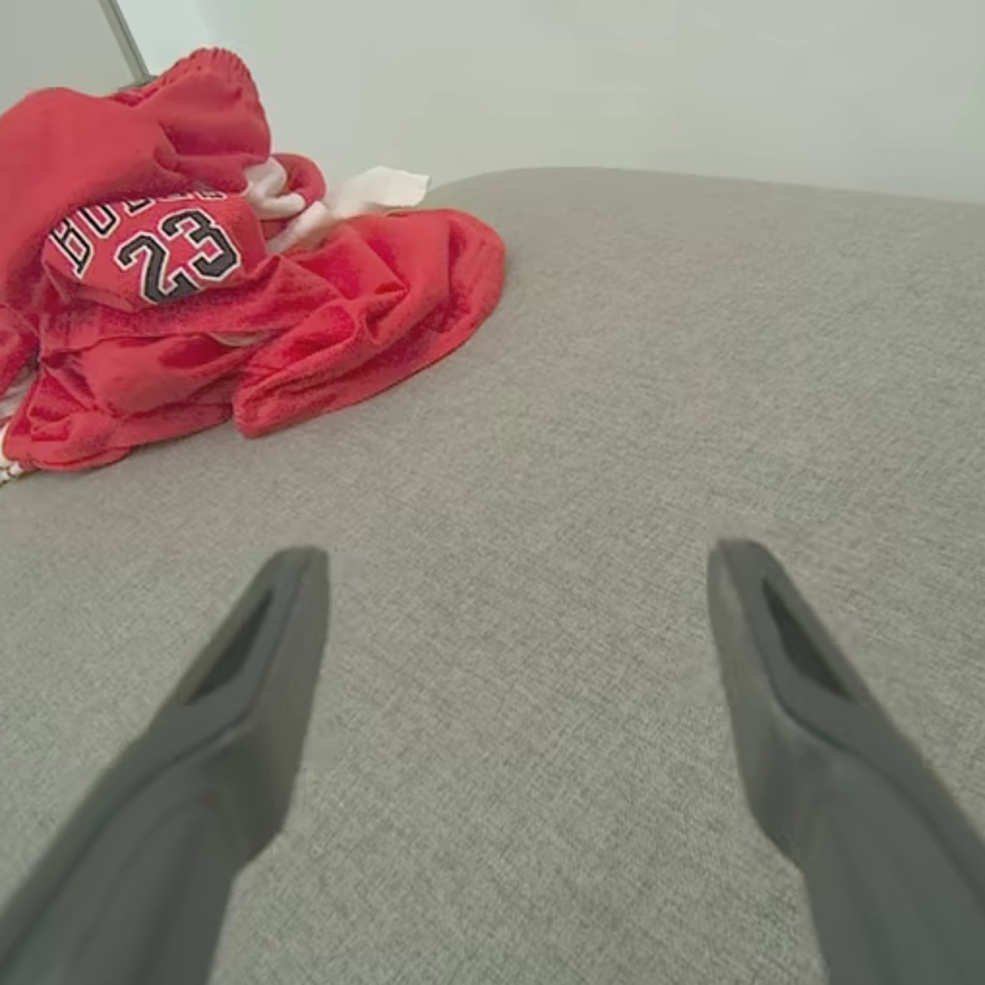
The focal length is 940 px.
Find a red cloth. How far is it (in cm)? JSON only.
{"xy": [117, 283], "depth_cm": 31.4}
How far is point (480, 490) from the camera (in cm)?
27.8
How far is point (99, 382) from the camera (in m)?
0.335
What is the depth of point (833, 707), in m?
0.085
